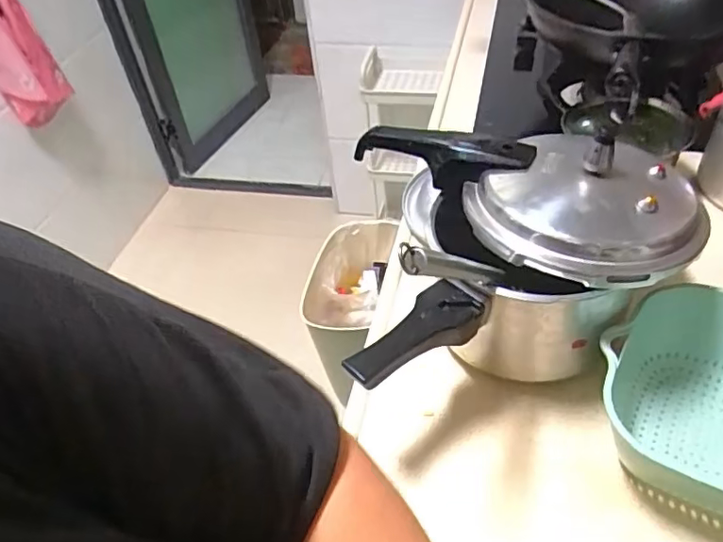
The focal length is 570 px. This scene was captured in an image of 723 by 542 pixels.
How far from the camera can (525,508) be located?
47.4 centimetres

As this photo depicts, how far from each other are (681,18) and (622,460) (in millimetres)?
1012

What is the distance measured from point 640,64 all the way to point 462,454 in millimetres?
674

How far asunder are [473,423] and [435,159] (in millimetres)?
264

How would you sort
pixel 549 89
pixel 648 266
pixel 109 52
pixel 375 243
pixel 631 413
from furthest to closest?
pixel 109 52 → pixel 549 89 → pixel 375 243 → pixel 631 413 → pixel 648 266

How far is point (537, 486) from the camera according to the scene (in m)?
0.487

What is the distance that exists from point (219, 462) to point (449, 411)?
13.93 inches

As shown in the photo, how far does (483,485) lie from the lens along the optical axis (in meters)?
0.488

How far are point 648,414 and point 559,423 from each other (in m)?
0.089

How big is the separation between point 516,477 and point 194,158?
2.547 metres

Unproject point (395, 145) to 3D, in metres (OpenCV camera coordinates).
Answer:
(0.038, -0.125, 0.615)

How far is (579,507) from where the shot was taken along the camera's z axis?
46.9 centimetres

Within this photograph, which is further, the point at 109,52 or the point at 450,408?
the point at 109,52

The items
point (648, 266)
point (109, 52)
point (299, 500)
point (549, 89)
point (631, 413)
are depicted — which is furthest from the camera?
point (109, 52)

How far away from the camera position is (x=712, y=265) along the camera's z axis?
708 millimetres

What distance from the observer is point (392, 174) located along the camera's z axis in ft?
6.422

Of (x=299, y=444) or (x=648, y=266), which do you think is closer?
(x=299, y=444)

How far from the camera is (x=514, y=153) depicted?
0.558 m

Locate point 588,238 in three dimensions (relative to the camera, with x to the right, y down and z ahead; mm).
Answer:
(194, -25, 481)

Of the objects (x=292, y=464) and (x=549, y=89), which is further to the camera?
(x=549, y=89)

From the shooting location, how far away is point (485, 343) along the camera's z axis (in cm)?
53.8

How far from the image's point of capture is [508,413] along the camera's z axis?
0.550 metres

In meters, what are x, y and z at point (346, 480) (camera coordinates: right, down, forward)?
(-0.007, 0.114, 0.295)
